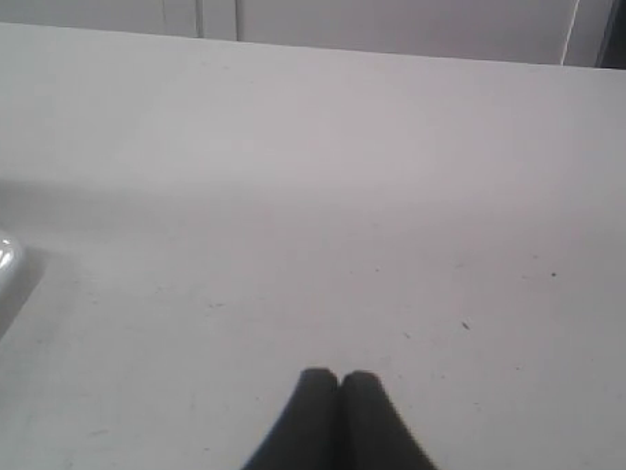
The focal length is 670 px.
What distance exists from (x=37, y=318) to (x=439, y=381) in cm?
21.3

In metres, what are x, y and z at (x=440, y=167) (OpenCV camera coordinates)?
(0.097, -0.051, 0.509)

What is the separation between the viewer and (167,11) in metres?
1.146

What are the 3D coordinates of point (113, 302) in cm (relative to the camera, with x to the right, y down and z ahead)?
(-11.0, 3.7, 37.8)

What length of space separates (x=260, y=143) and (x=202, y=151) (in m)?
0.046

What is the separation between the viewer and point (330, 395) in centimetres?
10.6

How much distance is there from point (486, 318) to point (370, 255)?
83mm

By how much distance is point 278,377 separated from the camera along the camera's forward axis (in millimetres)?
335

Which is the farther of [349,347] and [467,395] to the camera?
[349,347]

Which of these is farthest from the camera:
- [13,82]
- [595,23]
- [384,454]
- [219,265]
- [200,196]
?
[595,23]

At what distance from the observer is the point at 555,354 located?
353 millimetres

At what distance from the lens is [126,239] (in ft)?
1.394

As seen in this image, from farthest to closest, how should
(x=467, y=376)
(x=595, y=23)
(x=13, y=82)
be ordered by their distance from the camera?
(x=595, y=23) → (x=13, y=82) → (x=467, y=376)

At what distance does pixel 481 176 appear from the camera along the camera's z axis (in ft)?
1.646

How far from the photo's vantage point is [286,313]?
1.227ft

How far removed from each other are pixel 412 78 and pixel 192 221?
0.302 metres

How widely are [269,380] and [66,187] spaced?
0.748 ft

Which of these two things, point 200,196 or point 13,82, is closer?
point 200,196

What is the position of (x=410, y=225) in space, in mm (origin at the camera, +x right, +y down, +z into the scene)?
(65, -6, 446)

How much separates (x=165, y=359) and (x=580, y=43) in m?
0.971

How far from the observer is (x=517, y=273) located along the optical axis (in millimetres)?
407

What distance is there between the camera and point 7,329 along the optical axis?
359 millimetres

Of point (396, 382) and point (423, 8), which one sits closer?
point (396, 382)
